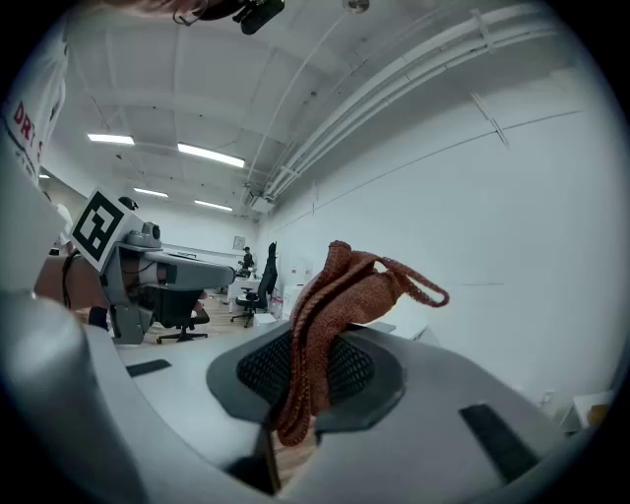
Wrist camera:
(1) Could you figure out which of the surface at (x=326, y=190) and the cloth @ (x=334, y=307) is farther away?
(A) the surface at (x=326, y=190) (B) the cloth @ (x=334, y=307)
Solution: A
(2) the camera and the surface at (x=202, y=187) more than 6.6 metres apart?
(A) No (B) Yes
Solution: A
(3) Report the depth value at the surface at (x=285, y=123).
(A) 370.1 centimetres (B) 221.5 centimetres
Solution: B
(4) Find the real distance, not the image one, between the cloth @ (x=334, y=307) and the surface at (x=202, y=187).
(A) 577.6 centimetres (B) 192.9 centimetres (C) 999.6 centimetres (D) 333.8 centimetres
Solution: A
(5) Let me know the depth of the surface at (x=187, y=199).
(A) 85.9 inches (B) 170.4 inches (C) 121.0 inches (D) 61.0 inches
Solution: B
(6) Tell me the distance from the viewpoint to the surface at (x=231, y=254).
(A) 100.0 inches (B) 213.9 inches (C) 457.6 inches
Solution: B
